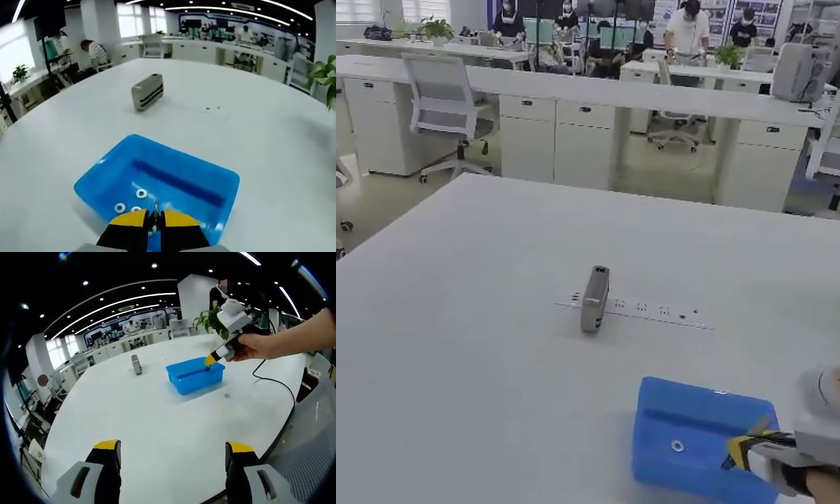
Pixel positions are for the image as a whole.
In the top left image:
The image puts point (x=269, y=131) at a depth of 31.0 cm.
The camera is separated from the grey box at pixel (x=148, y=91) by 37.5 cm.
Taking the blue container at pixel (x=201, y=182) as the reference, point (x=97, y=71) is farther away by 168.5 cm.
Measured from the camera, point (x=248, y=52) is 212.6 cm away.
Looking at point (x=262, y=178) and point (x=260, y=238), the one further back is point (x=262, y=178).
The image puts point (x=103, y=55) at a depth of 189.8 cm.
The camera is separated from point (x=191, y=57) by 238.2 cm.
